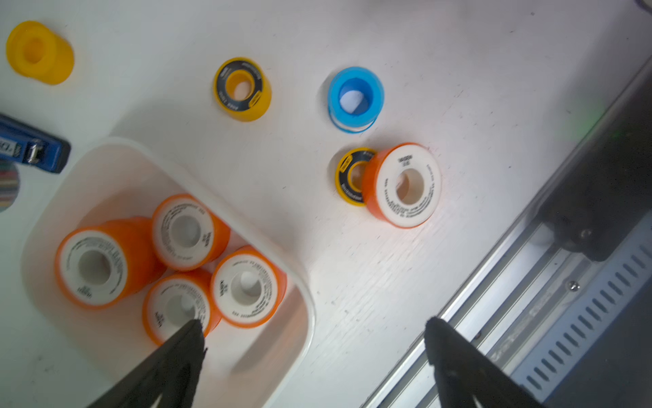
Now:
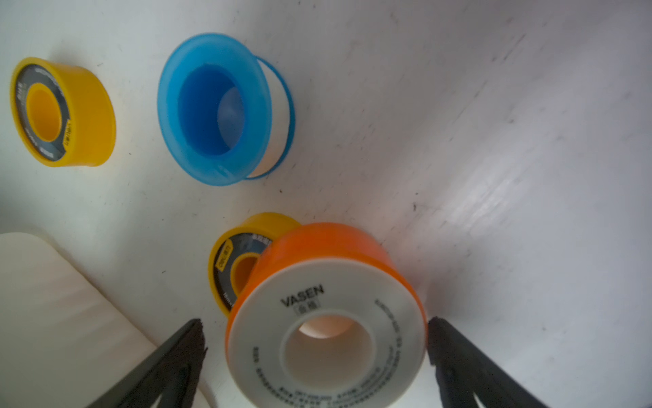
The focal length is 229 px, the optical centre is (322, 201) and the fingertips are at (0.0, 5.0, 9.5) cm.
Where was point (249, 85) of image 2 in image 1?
[376, 90]
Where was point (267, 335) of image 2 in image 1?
[391, 174]
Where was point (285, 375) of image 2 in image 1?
[394, 195]
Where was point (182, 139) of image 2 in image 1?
[338, 107]
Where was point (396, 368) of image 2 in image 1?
[431, 198]
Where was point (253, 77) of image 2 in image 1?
[378, 87]
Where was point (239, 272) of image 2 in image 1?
[354, 170]
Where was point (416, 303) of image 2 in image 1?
[438, 169]
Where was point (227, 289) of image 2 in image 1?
[344, 182]
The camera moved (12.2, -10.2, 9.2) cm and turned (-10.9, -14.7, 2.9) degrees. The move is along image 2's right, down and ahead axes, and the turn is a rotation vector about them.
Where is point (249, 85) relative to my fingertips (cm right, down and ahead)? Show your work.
In image 1: (376, 90)
Lens distortion: small
Corrected for the turn = (376, 90) rotated by (10.9, 14.7, -2.9) degrees = (448, 8)
Shift in x = 448 - 249 = 199 px
Pixels from centre = 448 - 322 = 126 px
Depth = (focal length * move right - pixels from centre * move ahead) / shift = (229 * 12.2 - 126 * 9.2) / 199 = (2793.8 - 1159.2) / 199 = 1634.6 / 199 = 8.2 cm
Right of the camera: about -2.6 cm
Down from the camera: about -3.9 cm
From the fingertips = (right, down, depth) - fingertips = (-2.6, -3.9, 8.2) - (0.0, 5.0, 9.5) = (-2.6, -8.9, -1.3) cm
Between the fingers? no
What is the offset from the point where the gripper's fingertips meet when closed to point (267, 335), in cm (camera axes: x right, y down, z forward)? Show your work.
In image 1: (391, 174)
Lens distortion: small
Corrected for the turn = (391, 174) rotated by (10.9, 14.7, -2.9) degrees = (465, 116)
Shift in y = 116 - 335 = -219 px
Pixels from centre = 116 - 201 = -85 px
Depth = (focal length * move down - pixels from centre * move ahead) / shift = (229 * (-10.2) - (-85) * 9.2) / (-219) = (-2335.8 - (-782)) / (-219) = -1553.8 / (-219) = 7.1 cm
Right of the camera: about -1.7 cm
Down from the camera: about 3.9 cm
From the fingertips = (right, down, depth) - fingertips = (-1.7, 3.9, 7.1) - (0.0, 5.0, 9.5) = (-1.7, -1.1, -2.4) cm
Between the fingers? no
